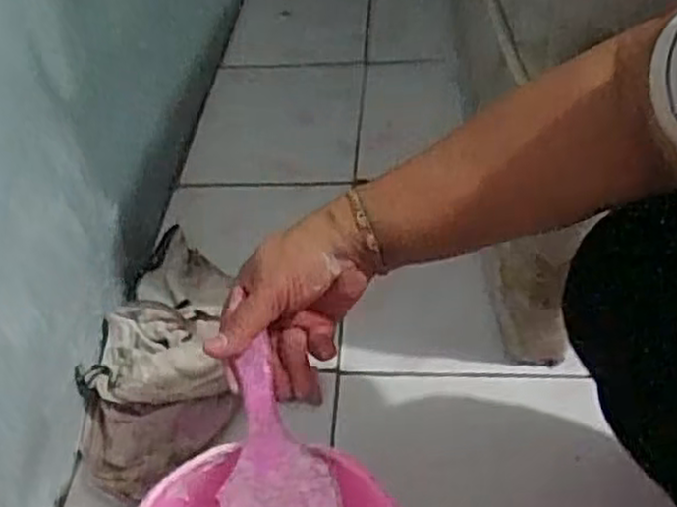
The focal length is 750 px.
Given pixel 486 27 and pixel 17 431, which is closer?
pixel 17 431

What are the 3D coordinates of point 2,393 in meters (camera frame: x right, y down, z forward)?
(-0.265, 0.111, 0.582)

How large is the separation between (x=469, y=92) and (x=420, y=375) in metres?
0.46

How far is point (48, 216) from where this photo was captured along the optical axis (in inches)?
26.24

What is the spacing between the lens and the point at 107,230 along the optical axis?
0.79 meters

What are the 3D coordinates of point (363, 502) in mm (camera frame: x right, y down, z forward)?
(15, 150, 456)

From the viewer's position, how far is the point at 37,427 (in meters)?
0.63

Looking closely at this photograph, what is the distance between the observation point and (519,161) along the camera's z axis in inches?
17.22

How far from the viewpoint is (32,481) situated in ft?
2.03

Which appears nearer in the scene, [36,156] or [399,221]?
[399,221]

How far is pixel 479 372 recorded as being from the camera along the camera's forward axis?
2.388 ft

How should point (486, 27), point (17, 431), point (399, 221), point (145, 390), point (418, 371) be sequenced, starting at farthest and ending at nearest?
point (486, 27) > point (418, 371) > point (145, 390) > point (17, 431) > point (399, 221)

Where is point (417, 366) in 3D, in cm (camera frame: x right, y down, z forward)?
(7.7, 11.1, 74.0)

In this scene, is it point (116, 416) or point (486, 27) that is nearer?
point (116, 416)

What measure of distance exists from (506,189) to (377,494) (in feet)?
0.66

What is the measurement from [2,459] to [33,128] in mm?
274

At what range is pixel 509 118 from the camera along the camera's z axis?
1.432 ft

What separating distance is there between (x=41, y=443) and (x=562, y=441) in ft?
1.49

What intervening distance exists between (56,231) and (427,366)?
0.38m

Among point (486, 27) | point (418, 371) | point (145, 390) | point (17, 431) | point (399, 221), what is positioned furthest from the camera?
point (486, 27)

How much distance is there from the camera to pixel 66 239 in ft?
2.27

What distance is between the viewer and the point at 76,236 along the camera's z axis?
2.359 feet

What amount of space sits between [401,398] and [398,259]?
261 millimetres
